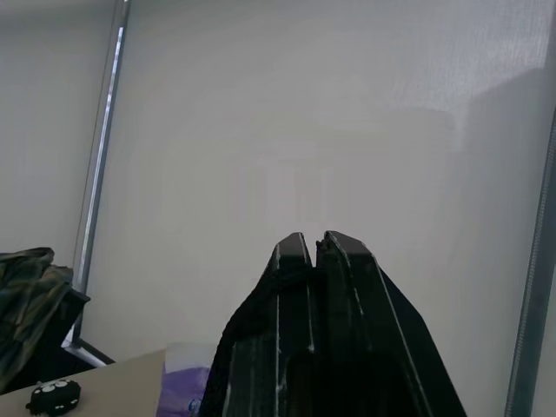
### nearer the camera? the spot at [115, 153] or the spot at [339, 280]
The spot at [339, 280].

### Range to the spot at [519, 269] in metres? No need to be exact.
Approximately 0.51 meters.

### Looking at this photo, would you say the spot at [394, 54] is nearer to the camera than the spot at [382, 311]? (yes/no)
No.

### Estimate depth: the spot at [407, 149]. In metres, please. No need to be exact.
Approximately 0.62 meters.

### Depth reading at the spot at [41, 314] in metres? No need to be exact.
Approximately 0.81 meters.

